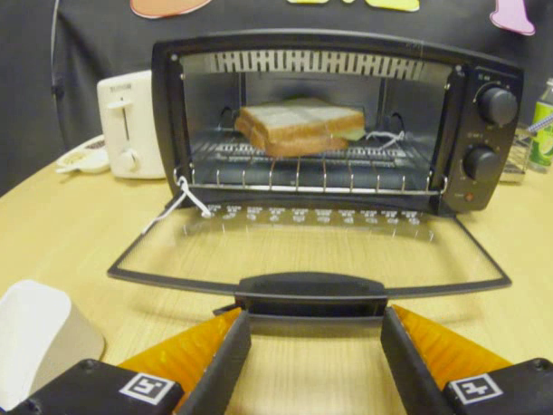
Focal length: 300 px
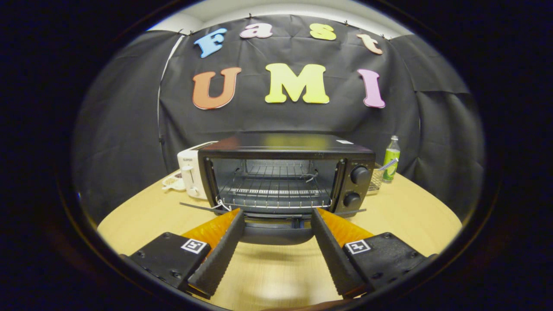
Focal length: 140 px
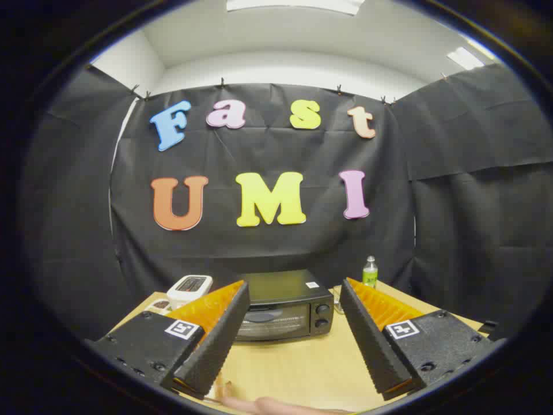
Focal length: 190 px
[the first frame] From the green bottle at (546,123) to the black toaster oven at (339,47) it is 12.9 inches.
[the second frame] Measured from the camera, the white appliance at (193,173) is 12.4 inches away.
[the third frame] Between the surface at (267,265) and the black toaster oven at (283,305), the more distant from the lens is the surface at (267,265).
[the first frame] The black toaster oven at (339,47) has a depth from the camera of 7.4 inches.
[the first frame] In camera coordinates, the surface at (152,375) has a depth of 3.3 inches.
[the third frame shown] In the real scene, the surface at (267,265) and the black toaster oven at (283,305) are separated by 18.7 inches, point to point.
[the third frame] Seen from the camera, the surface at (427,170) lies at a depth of 32.4 inches.
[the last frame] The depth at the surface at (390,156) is 39.4 inches.
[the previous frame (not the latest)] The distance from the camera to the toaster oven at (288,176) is 17.3 inches.
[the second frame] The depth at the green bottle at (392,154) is 15.3 inches.
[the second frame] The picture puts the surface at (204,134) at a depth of 26.2 inches.
